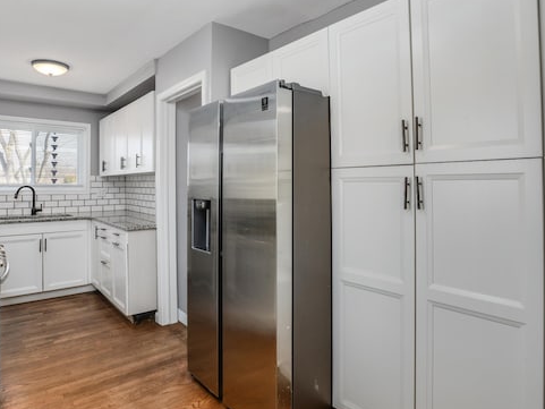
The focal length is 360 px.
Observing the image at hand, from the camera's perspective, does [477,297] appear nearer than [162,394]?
Yes

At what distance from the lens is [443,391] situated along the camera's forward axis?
1522 mm

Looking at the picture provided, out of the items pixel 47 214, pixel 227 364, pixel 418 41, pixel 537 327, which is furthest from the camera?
pixel 47 214

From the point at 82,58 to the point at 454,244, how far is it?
3.42 metres

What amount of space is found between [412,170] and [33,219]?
4012mm

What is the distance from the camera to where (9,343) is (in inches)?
116

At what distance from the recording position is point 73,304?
12.9 ft

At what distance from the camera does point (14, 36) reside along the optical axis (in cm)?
272

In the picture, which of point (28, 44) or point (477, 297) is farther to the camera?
point (28, 44)

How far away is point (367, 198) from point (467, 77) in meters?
0.66

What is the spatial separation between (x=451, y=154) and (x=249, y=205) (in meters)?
0.95

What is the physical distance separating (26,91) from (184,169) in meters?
2.22

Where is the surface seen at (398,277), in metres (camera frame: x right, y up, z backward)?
(0.57, -0.33, -1.64)

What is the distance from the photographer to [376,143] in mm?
1694

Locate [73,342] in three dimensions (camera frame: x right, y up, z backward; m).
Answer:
(-1.67, -1.15, -2.97)

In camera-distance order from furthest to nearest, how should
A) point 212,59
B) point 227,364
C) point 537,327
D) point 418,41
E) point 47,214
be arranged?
point 47,214
point 212,59
point 227,364
point 418,41
point 537,327

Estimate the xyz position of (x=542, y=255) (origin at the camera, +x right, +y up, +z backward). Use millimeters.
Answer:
(926, -173, -1251)

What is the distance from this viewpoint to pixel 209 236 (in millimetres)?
2140

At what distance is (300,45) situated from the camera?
79.6 inches

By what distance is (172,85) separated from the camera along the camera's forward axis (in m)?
3.03

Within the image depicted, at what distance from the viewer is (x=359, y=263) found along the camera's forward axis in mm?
1800

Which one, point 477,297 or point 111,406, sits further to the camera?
point 111,406

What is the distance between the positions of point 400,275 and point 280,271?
1.79ft
